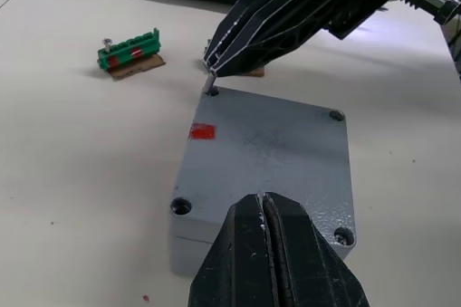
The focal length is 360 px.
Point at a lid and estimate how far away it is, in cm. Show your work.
Pixel: (268, 154)
Edge pixels: (182, 161), (349, 179)
Apparent size = √((349 - 182)² + (179 - 161)²) = 168 px
Real size ≈ 6.8 cm
Depth = focal length · real size / apparent size = 360 · 6.8 / 168 = 14.6 cm
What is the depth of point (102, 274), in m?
0.15
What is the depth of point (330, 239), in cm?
12.6
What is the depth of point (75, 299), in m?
0.14
